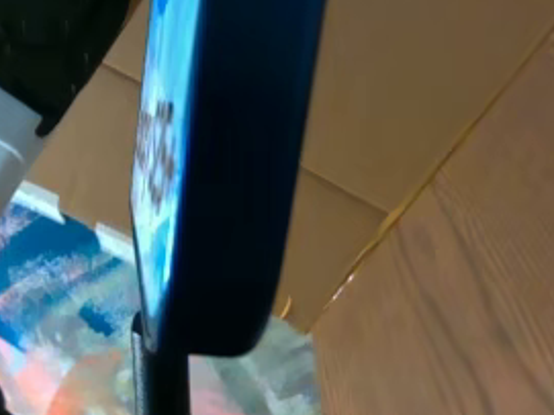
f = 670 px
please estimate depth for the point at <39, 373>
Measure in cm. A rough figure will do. 98 centimeters
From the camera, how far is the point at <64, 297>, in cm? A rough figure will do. 93 centimeters
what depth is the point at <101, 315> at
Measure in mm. 945 millimeters
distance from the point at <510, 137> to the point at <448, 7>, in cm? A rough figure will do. 16 centimeters
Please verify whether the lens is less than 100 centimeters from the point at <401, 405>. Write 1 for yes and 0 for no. 1
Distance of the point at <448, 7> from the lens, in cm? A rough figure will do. 77 centimeters
